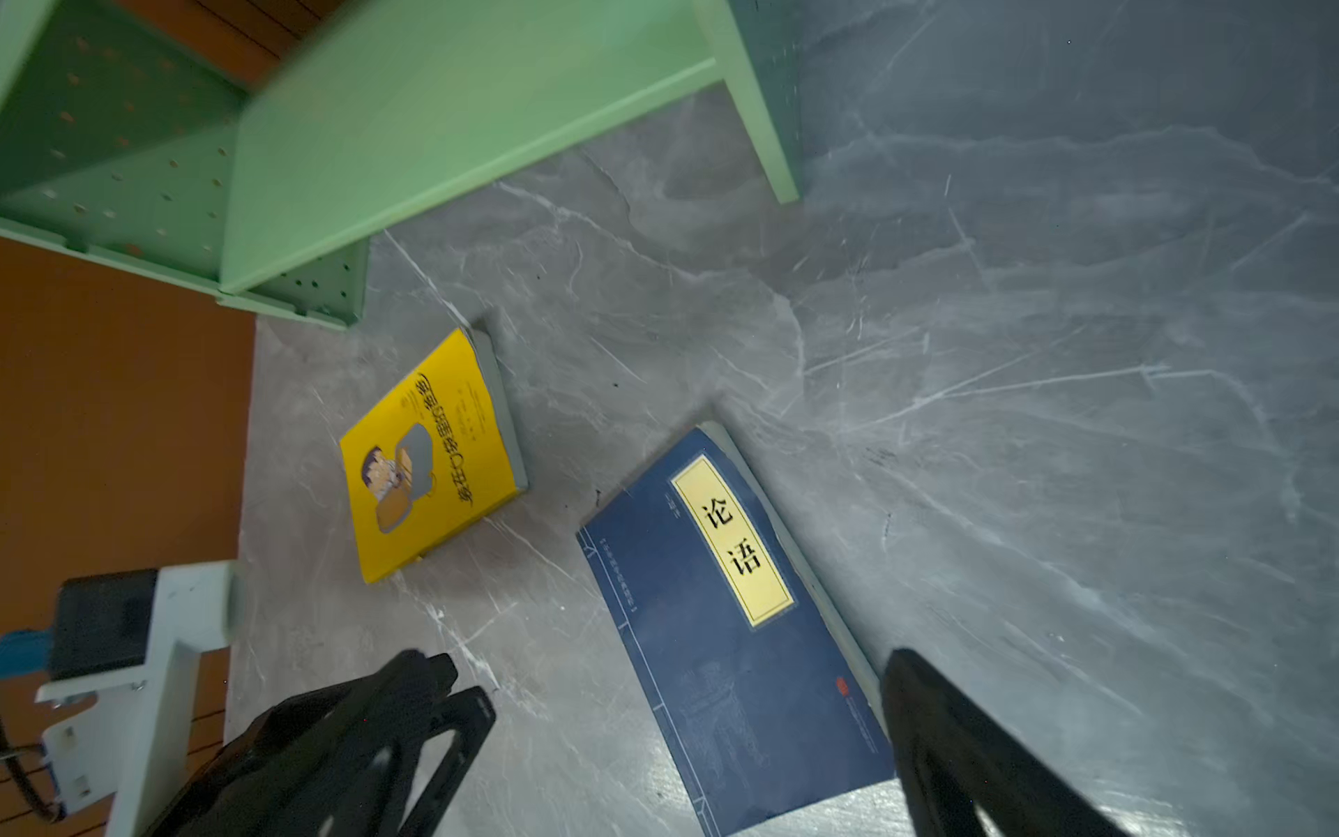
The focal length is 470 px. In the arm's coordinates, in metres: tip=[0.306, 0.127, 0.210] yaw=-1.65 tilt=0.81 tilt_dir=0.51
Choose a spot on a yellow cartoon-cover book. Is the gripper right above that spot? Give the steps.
Yellow cartoon-cover book: pixel (434, 469)
Where the gripper would land: (826, 559)
Gap right in the image: about -0.322 m
Gap up in the image: about 0.056 m
Image right, in the arm's axes = (cos(yaw), sin(yaw)) = (cos(-1.65), sin(-1.65)) = (-0.079, -0.997)
Image up, in the arm's axes = (-sin(yaw), cos(yaw)) = (0.997, -0.079)
Move = gap right * image right + gap up * image up = -0.322 * (-0.079, -0.997) + 0.056 * (0.997, -0.079) = (0.081, 0.317) m
Goal = tip + move = (0.306, 0.127) + (0.081, 0.317) = (0.387, 0.444) m
Distance to move = sqrt(0.081^2 + 0.317^2) = 0.327 m
Lined up (within 0.02 m)? 0.327 >= 0.02, so no
